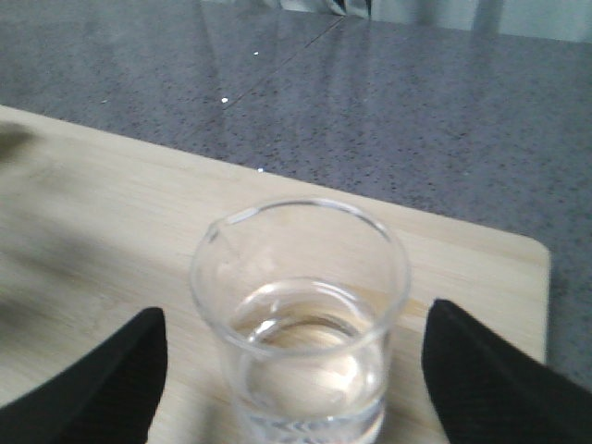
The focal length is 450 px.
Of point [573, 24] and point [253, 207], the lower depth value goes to point [253, 207].
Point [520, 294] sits 17 centimeters from the camera.
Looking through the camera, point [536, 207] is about 24 centimeters away.
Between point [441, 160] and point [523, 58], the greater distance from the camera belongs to point [523, 58].
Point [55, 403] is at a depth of 7 centimeters.
